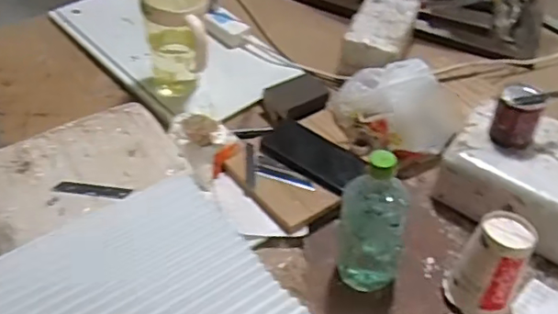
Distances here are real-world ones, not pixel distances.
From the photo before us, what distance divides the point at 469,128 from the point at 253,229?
36.0 centimetres

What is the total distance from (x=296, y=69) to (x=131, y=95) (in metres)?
0.312

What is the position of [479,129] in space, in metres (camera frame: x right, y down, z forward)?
(0.297, -0.040, 0.839)

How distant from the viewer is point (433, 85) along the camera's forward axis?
2.838 ft

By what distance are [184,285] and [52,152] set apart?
0.290 m

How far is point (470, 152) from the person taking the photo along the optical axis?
81.2cm

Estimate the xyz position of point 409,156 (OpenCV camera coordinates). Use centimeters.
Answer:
(21.5, -0.1, 93.1)

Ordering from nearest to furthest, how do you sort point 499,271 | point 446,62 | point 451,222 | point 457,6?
point 499,271
point 451,222
point 446,62
point 457,6

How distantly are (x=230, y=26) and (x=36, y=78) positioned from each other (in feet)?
1.233

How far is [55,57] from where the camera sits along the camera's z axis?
3.493 ft

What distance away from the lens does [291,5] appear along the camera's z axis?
1286 mm

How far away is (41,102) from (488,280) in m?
0.773

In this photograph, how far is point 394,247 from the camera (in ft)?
2.272

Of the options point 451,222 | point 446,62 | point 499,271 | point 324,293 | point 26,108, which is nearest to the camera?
point 499,271

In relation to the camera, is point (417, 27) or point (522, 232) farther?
point (417, 27)

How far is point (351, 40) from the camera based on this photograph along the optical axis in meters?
1.024

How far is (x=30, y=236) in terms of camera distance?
67.5cm

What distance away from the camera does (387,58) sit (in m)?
1.023

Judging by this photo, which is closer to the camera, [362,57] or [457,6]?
[362,57]

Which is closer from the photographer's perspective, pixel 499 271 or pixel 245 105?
pixel 499 271

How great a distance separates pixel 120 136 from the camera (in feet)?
2.637

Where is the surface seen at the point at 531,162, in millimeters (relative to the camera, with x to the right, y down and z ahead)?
(355, 7, 795)

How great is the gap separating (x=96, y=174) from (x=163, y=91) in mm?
310
